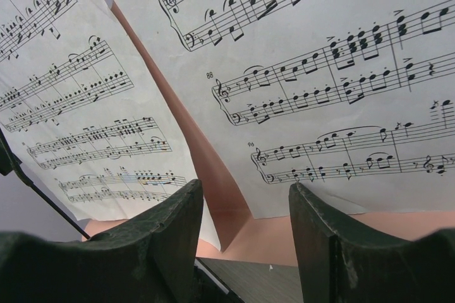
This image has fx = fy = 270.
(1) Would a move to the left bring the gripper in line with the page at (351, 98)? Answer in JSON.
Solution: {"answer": false}
